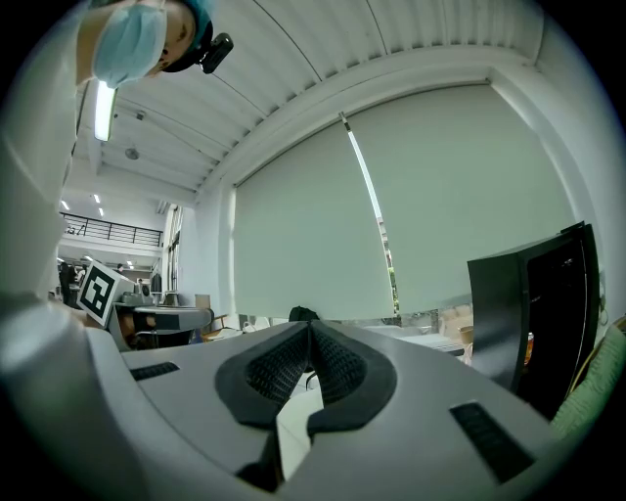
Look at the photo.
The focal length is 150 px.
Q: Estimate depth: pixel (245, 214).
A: The range from the camera to pixel (245, 214) is 1747 mm.
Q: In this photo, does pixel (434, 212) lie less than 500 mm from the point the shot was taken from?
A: No.
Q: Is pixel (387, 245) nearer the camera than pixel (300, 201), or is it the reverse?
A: Looking at pixel (387, 245) and pixel (300, 201), the camera sits closer to pixel (387, 245).
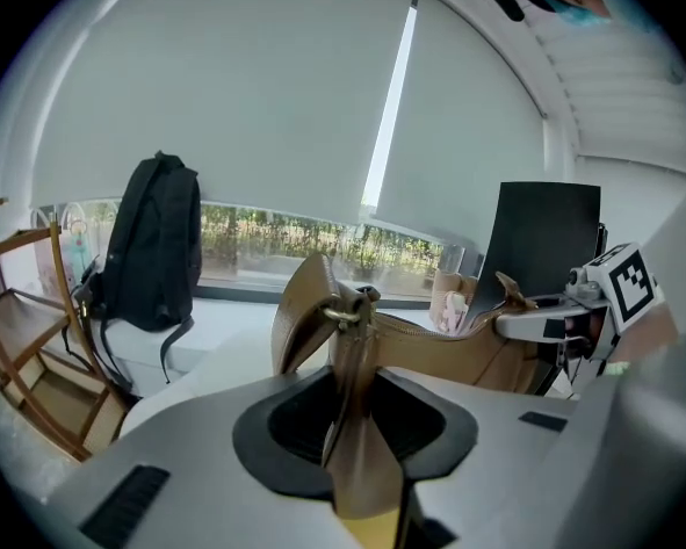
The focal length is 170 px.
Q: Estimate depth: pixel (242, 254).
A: The range from the camera to pixel (242, 254) is 693 mm.
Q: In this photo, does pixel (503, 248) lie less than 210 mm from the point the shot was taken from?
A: No.
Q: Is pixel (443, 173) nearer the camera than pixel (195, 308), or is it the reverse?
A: Looking at pixel (443, 173) and pixel (195, 308), the camera sits closer to pixel (195, 308).
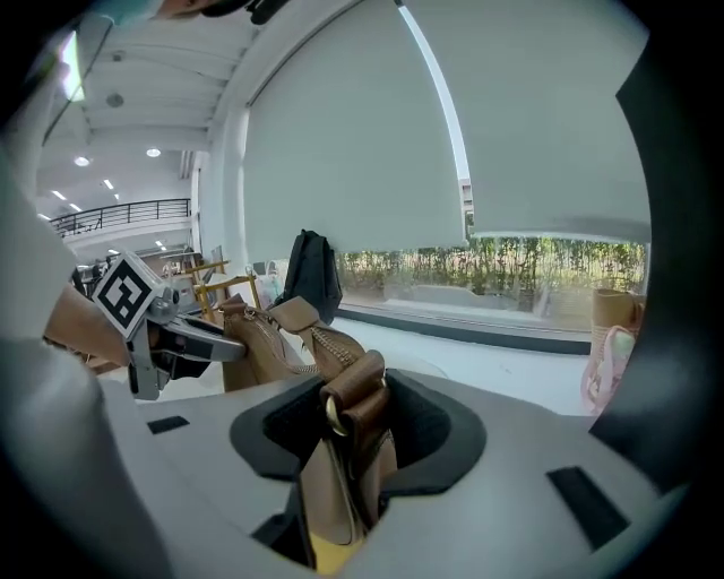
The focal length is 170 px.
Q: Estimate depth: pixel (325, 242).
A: The range from the camera to pixel (325, 242) is 748 mm.
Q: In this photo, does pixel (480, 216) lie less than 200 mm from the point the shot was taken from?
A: No.
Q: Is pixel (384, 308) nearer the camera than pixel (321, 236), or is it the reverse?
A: Looking at pixel (384, 308) and pixel (321, 236), the camera sits closer to pixel (321, 236).
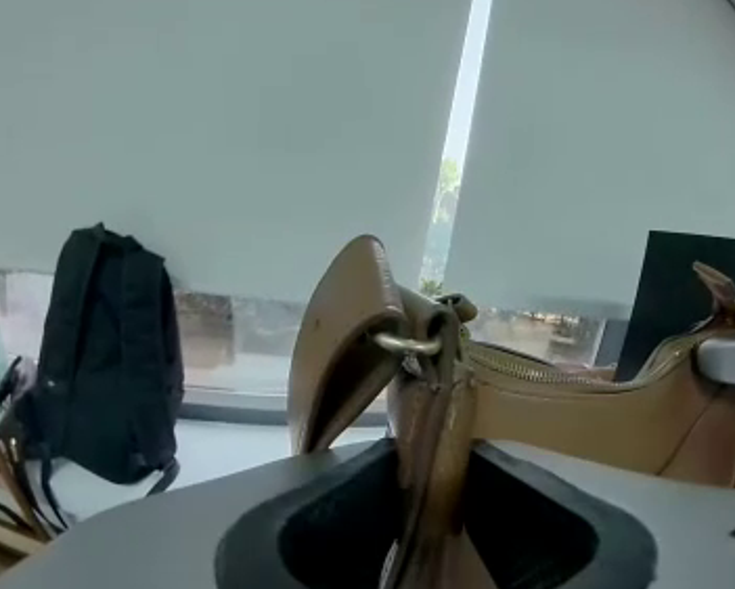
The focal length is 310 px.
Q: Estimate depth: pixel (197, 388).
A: The range from the camera to pixel (197, 388) is 834 mm.
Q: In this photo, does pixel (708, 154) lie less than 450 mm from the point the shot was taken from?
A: No.
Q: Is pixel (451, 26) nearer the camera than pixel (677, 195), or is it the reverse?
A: Looking at pixel (451, 26) and pixel (677, 195), the camera sits closer to pixel (451, 26).
